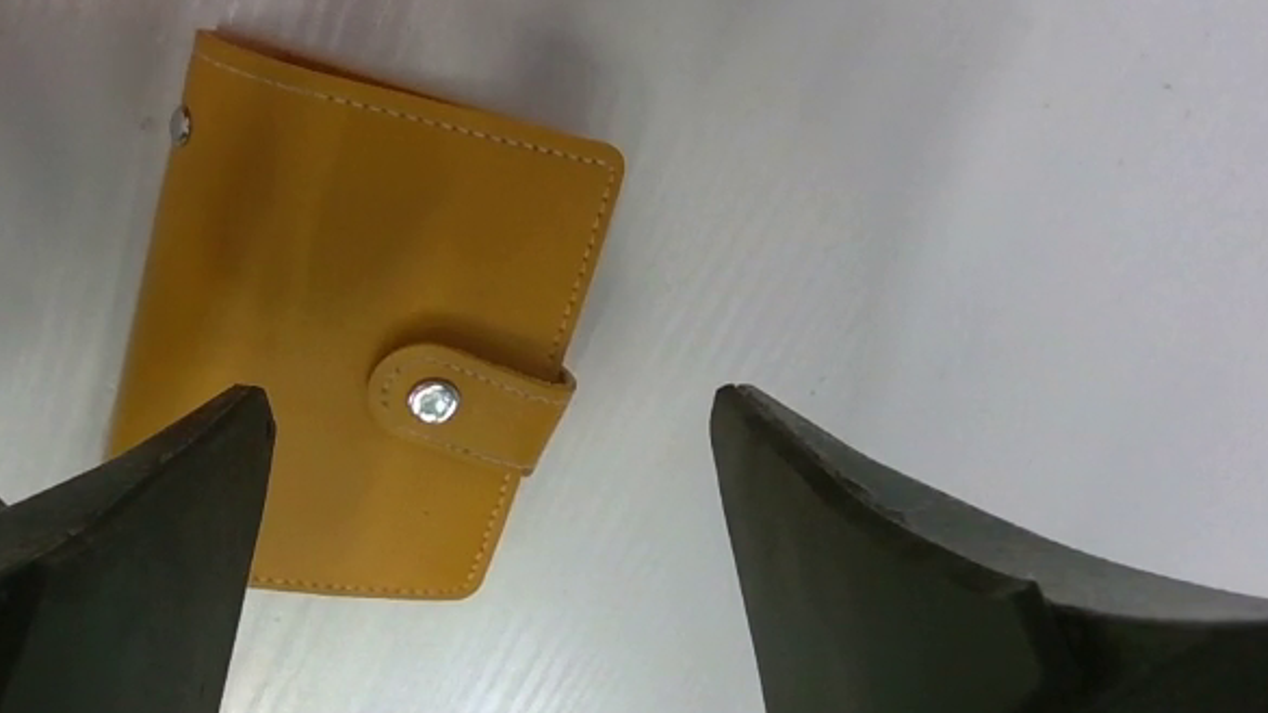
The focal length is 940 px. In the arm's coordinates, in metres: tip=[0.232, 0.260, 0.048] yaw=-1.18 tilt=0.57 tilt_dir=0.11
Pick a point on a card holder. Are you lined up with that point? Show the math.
Card holder: at (378, 230)
Going straight down, the gripper lands at: (467, 349)
Gap right in the picture ≈ -0.015 m
Gap up in the picture ≈ 0.022 m
Picture right, in the arm's axes = (cos(yaw), sin(yaw)) = (cos(-1.18), sin(-1.18)) = (0.381, -0.925)
Picture up, in the arm's axes = (-sin(yaw), cos(yaw)) = (0.925, 0.381)
Move = gap right × picture right + gap up × picture up = -0.015 × (0.381, -0.925) + 0.022 × (0.925, 0.381) = (0.015, 0.022) m
New position = tip + move = (0.232, 0.260) + (0.015, 0.022) = (0.247, 0.282) m
Length of the move = √(0.015² + 0.022²) = 0.027 m
Lined up (within 0.02 m)? 0.027 ≥ 0.02, so no
